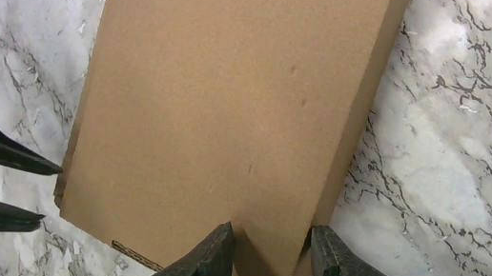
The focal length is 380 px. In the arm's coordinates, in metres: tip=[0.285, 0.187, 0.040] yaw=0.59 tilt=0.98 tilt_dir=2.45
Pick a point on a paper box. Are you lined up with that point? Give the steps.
Paper box: at (239, 88)
Going straight down, the gripper lands at: (272, 231)
Gap right in the picture ~ -0.012 m
Gap up in the picture ~ 0.057 m
Picture right, in the arm's axes = (cos(yaw), sin(yaw)) = (cos(0.59), sin(0.59)) = (0.831, 0.556)
Picture up, in the arm's axes = (-sin(yaw), cos(yaw)) = (-0.556, 0.831)
Move = gap right * picture right + gap up * picture up = -0.012 * (0.831, 0.556) + 0.057 * (-0.556, 0.831) = (-0.042, 0.041) m
Goal = tip + move = (0.285, 0.187) + (-0.042, 0.041) = (0.243, 0.228) m
Distance to move = sqrt((-0.042)**2 + 0.041**2) = 0.059 m
Lined up (within 0.02 m)? 0.059 >= 0.02, so no
